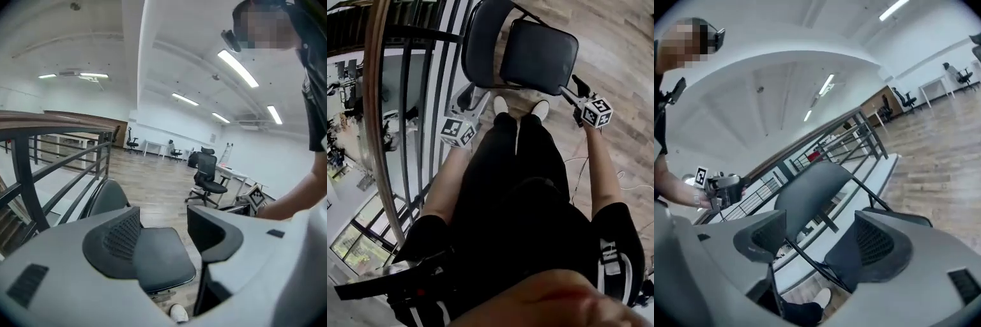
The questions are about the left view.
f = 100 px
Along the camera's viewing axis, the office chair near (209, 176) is 194 centimetres out.
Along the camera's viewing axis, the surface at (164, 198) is 173 centimetres out.
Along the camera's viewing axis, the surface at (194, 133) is 563 centimetres out.
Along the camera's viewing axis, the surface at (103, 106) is 394 centimetres out.
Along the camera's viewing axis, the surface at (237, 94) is 250 centimetres out.
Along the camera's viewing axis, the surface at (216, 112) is 459 centimetres out.
